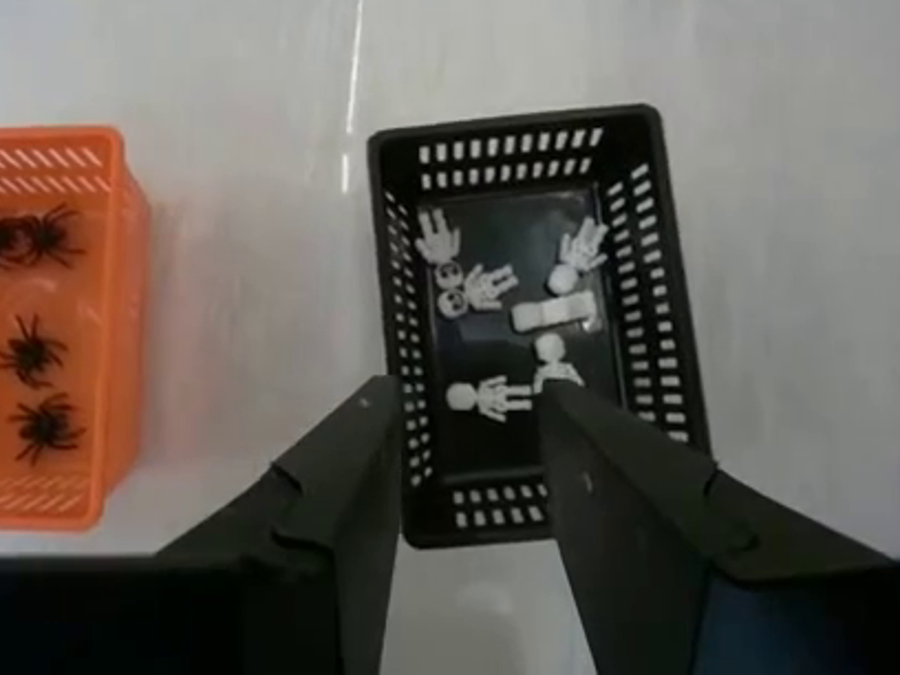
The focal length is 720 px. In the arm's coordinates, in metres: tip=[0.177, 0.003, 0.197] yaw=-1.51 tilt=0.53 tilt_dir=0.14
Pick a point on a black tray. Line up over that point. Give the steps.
Black tray: at (658, 301)
Going straight down, the gripper lands at: (456, 410)
Offset right in the image ≈ 0.077 m
Offset up in the image ≈ 0.041 m
Image right, in the arm's axes = (cos(yaw), sin(yaw)) = (cos(-1.51), sin(-1.51)) = (0.061, -0.998)
Image up, in the arm's axes = (-sin(yaw), cos(yaw)) = (0.998, 0.061)
Move = offset right × image right + offset up × image up = 0.077 × (0.061, -0.998) + 0.041 × (0.998, 0.061) = (0.046, -0.074) m
New position = tip + move = (0.177, 0.003) + (0.046, -0.074) = (0.223, -0.071) m
Length of the move = √(0.046² + (-0.074)²) = 0.087 m
Already lined up (within 0.02 m)? 0.087 ≥ 0.02, so no
